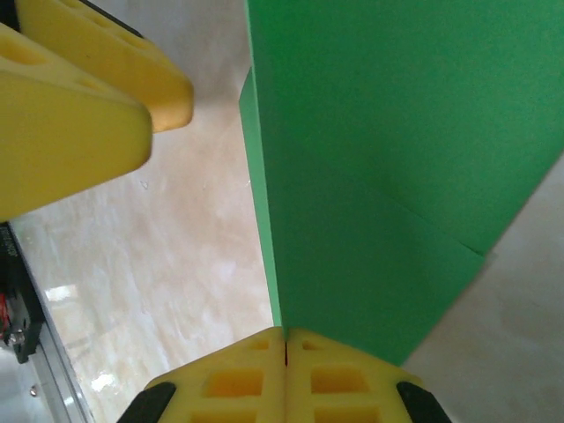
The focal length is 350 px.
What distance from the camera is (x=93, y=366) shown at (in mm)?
232

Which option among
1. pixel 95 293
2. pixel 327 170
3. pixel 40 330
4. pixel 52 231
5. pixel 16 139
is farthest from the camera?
pixel 40 330

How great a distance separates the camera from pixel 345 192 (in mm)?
104

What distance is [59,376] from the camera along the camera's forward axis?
0.28 meters

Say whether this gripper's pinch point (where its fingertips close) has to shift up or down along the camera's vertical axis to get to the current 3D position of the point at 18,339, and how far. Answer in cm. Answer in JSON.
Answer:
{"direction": "down", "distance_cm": 7.7}

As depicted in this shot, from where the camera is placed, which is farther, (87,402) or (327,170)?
(87,402)

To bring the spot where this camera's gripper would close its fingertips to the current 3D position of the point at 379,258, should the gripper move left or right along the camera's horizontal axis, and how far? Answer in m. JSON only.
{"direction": "right", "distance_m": 0.027}

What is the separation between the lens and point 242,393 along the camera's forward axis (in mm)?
71

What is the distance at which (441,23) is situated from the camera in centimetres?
8.4

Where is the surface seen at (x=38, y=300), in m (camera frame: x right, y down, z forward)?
(-0.214, 0.075, 0.301)

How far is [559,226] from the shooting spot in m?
0.07

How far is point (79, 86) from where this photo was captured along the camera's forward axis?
7.1 centimetres

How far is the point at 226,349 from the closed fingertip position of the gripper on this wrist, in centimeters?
2.1

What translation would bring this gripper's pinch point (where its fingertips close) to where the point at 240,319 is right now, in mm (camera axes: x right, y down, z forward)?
(-17, 6, 44)

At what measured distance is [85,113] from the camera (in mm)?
72

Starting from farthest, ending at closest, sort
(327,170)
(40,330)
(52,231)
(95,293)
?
(40,330)
(52,231)
(95,293)
(327,170)

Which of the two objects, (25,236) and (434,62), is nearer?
(434,62)

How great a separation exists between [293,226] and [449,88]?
0.189 feet

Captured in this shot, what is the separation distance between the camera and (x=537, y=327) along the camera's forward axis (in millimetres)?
76

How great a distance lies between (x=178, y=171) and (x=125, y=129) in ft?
0.26

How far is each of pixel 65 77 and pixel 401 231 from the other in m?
0.09

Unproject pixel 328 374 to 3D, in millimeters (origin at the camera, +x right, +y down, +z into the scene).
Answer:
(9, 33, 71)

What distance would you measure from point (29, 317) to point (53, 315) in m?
0.03

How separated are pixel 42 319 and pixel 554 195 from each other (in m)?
0.36

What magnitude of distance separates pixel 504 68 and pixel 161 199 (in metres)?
0.14

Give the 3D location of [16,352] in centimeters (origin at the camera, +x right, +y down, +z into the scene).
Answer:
(-24.5, 12.7, 31.6)

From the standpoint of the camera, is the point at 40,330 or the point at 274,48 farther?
the point at 40,330
